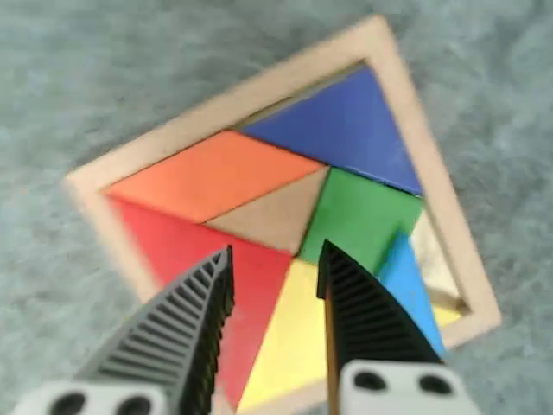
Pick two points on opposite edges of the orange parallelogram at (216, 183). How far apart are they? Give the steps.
True size ≈ 2.6 cm
Endpoints: (198, 143), (228, 210)
Apparent size = sqrt((228 - 198)^2 + (210 - 143)^2) = 73 px
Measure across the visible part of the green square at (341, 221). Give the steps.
True size ≈ 3.1 cm
Endpoints: (314, 211), (391, 240)
Apparent size = sqrt((391 - 314)^2 + (240 - 211)^2) = 82 px
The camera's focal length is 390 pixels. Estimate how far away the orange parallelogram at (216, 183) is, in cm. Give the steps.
Depth = focal length * true size / apparent size = 390 * 2.6 / 73 = 13.9 cm
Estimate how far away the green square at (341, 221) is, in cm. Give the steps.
Depth = focal length * true size / apparent size = 390 * 3.1 / 82 = 14.7 cm
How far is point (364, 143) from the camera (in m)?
0.136
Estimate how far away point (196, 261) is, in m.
0.143
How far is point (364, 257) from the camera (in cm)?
14.4
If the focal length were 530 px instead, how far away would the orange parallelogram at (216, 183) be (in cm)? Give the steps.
Depth = focal length * true size / apparent size = 530 * 2.6 / 73 = 18.9 cm
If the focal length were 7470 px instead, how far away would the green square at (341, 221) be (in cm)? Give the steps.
Depth = focal length * true size / apparent size = 7470 * 3.1 / 82 = 282.4 cm
